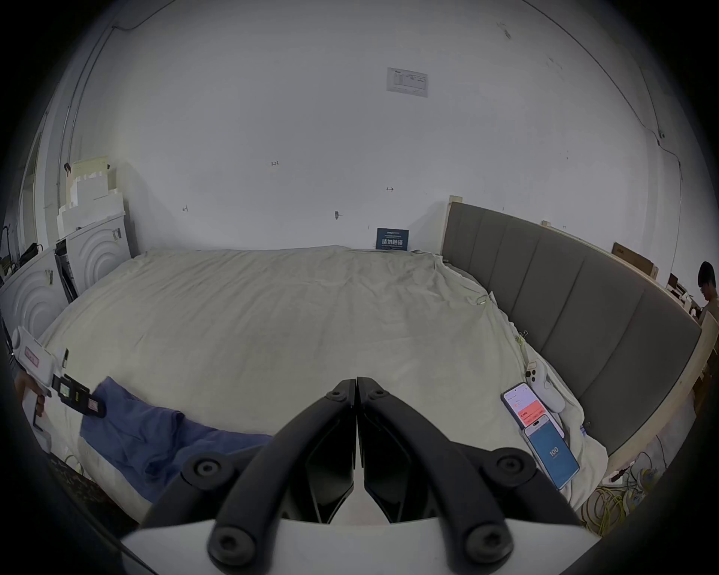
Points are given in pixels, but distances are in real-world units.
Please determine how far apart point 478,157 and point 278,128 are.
109.9 cm.
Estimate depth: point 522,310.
46.9 cm.
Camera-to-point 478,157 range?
93.9 cm.
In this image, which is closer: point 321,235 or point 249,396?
Point 249,396.
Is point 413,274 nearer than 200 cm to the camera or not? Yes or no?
Yes.
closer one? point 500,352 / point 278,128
Point 500,352.
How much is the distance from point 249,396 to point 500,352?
54.6 cm.
